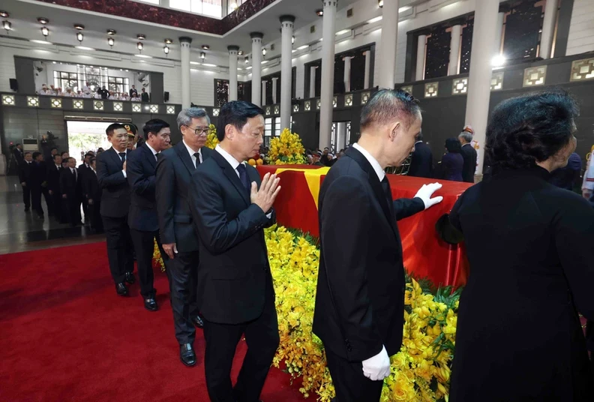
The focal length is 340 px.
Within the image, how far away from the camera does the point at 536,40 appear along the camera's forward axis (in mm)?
8508

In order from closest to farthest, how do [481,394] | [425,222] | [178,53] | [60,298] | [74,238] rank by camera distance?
[481,394] → [425,222] → [60,298] → [74,238] → [178,53]

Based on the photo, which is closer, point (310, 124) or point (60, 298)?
point (60, 298)

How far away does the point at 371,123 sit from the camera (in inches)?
44.8

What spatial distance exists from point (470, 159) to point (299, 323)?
4.27 metres

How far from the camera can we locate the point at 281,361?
242cm

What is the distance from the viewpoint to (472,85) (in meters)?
7.45

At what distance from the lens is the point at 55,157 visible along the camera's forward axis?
7980 millimetres

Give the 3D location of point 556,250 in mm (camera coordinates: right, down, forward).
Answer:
(691, 131, 907)

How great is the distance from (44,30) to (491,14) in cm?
1679

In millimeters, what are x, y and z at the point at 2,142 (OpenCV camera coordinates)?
(-13609, -2687, 15727)

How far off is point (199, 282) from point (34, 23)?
19.7 m

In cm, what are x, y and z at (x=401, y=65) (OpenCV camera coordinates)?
(362, -469, 1178)

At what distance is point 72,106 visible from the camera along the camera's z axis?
16641 mm

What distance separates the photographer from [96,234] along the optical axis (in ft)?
19.5

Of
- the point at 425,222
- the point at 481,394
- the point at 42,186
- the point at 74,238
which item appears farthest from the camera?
the point at 42,186

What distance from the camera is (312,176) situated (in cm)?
279

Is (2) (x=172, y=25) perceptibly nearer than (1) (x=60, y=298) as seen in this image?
No

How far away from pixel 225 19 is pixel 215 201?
1750 centimetres

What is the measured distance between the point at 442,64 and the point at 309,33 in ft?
22.9

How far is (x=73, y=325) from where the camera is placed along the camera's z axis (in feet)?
9.33

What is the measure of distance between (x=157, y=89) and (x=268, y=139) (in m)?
6.78

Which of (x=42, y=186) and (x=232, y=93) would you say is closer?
(x=42, y=186)
